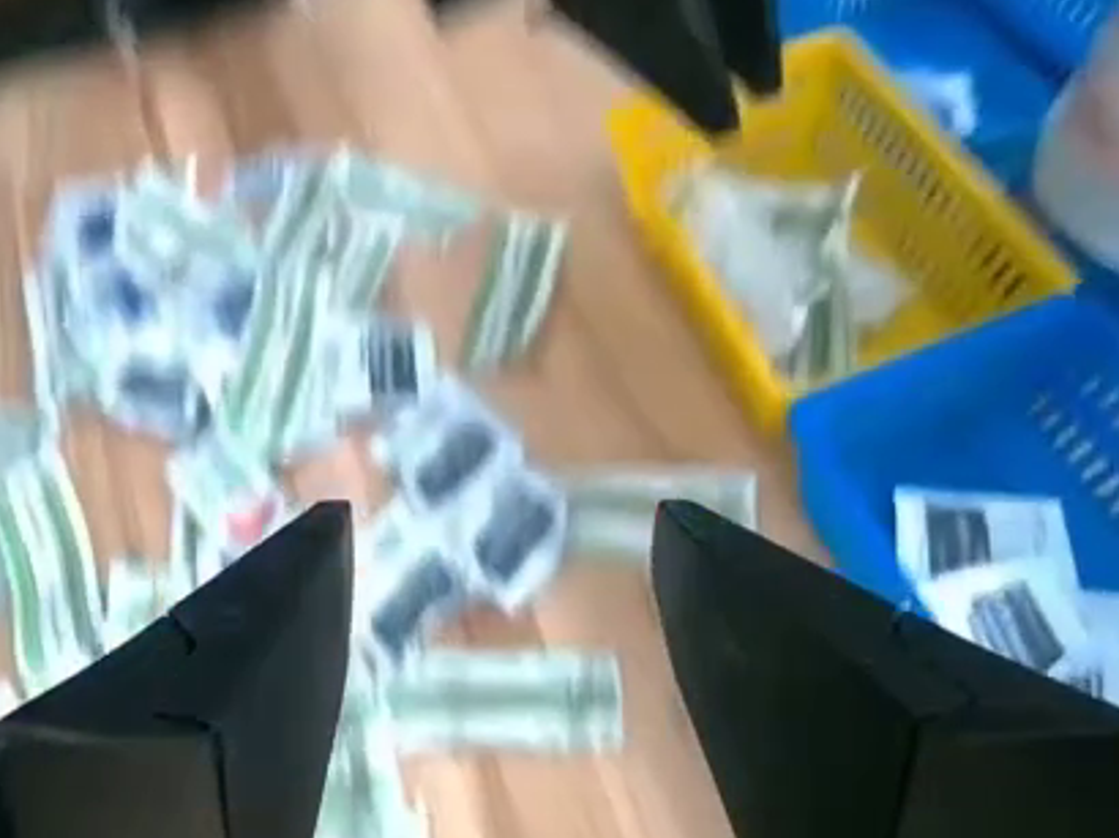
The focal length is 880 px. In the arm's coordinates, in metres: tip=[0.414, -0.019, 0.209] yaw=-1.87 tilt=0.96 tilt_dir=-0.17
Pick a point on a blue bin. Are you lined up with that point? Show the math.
Blue bin: at (1043, 408)
Going straight down, the gripper lands at: (586, 801)
Offset right in the image ≈ 0.176 m
Offset up in the image ≈ 0.122 m
Image right, in the arm's axes = (cos(yaw), sin(yaw)) = (cos(-1.87), sin(-1.87)) = (-0.295, -0.956)
Image up, in the arm's axes = (-sin(yaw), cos(yaw)) = (0.956, -0.295)
Move = offset right · image right + offset up · image up = 0.176 · (-0.295, -0.956) + 0.122 · (0.956, -0.295) = (0.065, -0.204) m
New position = tip + move = (0.414, -0.019) + (0.065, -0.204) = (0.479, -0.223) m
Distance to move = √(0.065² + (-0.204)²) = 0.214 m
Lined up (within 0.02 m)? 0.214 ≥ 0.02, so no
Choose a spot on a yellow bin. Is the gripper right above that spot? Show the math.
Yellow bin: at (836, 126)
Going straight down, the gripper lands at: (586, 801)
Offset right in the image ≈ 0.134 m
Offset up in the image ≈ 0.262 m
Image right, in the arm's axes = (cos(yaw), sin(yaw)) = (cos(-1.87), sin(-1.87)) = (-0.295, -0.956)
Image up, in the arm's axes = (-sin(yaw), cos(yaw)) = (0.956, -0.295)
Move = offset right · image right + offset up · image up = 0.134 · (-0.295, -0.956) + 0.262 · (0.956, -0.295) = (0.211, -0.205) m
New position = tip + move = (0.414, -0.019) + (0.211, -0.205) = (0.625, -0.224) m
Distance to move = √(0.211² + (-0.205)²) = 0.294 m
Lined up (within 0.02 m)? 0.294 ≥ 0.02, so no
